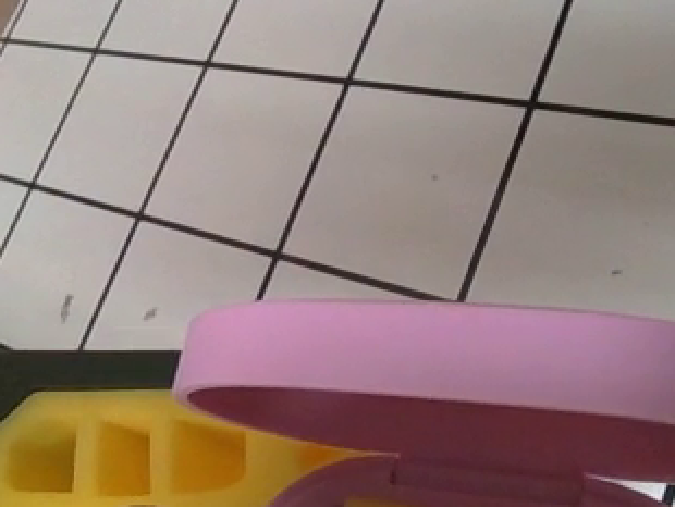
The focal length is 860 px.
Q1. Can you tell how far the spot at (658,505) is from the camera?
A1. Roughly 9.7 cm.

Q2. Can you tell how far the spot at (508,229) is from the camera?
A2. Roughly 38.8 cm.

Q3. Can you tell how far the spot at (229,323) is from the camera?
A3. Roughly 8.0 cm.

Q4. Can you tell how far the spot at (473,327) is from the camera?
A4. Roughly 7.0 cm.

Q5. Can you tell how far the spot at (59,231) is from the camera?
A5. Roughly 51.1 cm.

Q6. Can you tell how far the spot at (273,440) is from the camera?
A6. Roughly 11.6 cm.

